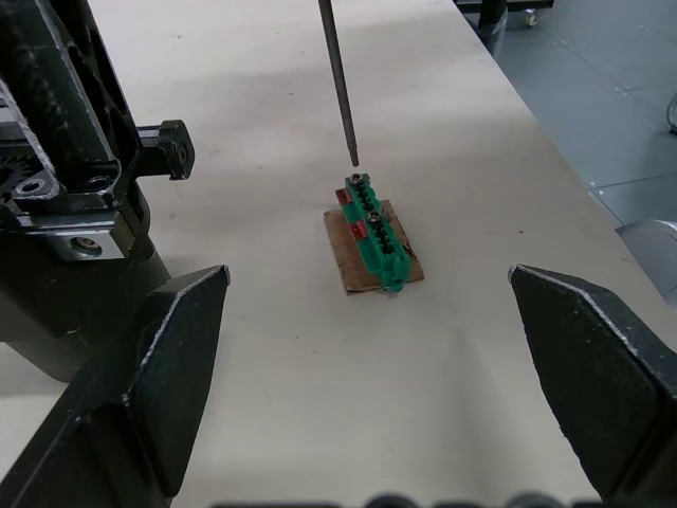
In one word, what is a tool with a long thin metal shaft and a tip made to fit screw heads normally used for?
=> Screwing
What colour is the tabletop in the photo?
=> Off-white
distance camera the small green-and-brown block near [372, 240]
Use centimeters. Leave out the unit.
=> 14.3
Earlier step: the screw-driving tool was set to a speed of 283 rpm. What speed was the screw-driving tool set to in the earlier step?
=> 283 rpm
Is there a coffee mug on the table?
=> No, there is no coffee mug on the table.
